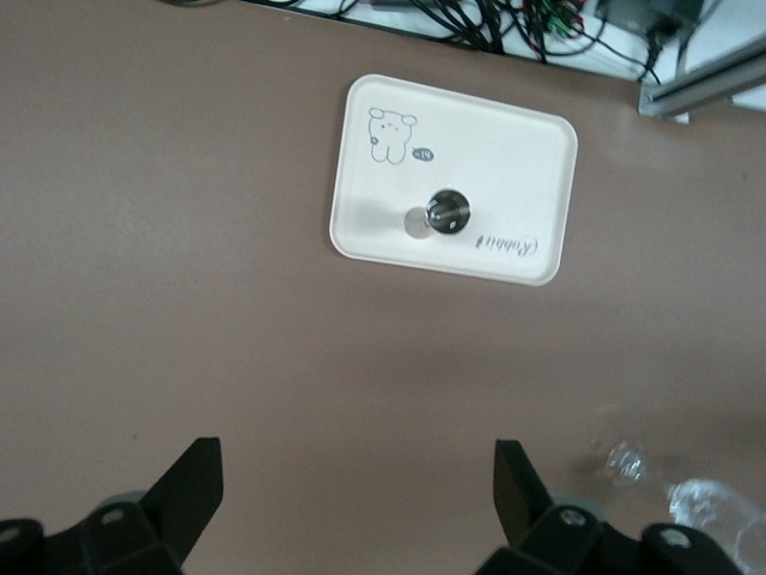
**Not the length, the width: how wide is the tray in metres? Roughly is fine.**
0.31 metres

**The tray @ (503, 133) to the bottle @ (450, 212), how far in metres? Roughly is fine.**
0.20 metres

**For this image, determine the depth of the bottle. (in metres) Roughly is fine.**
0.46 metres

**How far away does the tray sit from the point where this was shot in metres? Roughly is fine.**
0.59 metres

